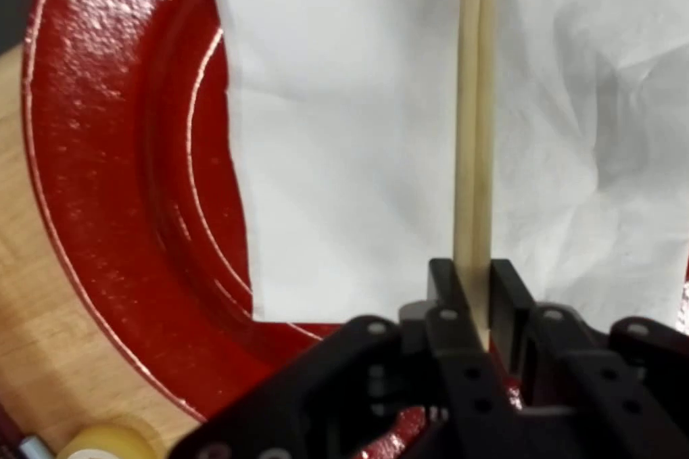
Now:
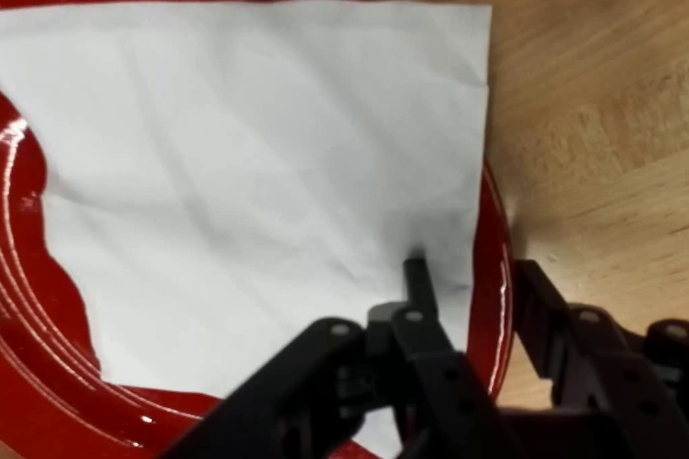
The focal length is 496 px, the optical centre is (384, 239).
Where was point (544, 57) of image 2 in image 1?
out of view
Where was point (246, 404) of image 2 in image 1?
on the gripper
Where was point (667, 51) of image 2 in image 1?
out of view
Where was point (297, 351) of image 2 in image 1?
on the gripper
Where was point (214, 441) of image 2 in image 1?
on the gripper
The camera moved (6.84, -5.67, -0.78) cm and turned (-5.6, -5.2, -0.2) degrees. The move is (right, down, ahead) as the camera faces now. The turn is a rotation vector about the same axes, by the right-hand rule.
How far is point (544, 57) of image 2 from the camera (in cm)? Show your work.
Match in image 1: out of view, so can't triangulate
Estimated depth: about 14.9 cm
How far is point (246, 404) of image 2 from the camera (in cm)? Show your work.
Match in image 1: it moves with the camera, so can't triangulate
Estimated depth: about 9.2 cm
